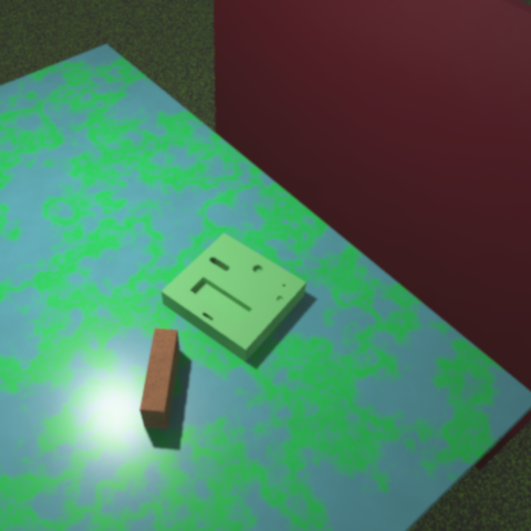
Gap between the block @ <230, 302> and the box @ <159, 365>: 40mm
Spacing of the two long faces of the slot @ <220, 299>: 30mm
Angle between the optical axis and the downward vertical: 39°
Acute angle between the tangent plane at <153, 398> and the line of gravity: 90°
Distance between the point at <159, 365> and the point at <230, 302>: 149mm
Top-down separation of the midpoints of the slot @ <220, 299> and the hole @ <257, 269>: 75mm
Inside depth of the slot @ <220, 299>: 12mm
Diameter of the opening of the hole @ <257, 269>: 15mm
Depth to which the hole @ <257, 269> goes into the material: 8mm
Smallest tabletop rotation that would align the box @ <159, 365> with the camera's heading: 2°
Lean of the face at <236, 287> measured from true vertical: 90°
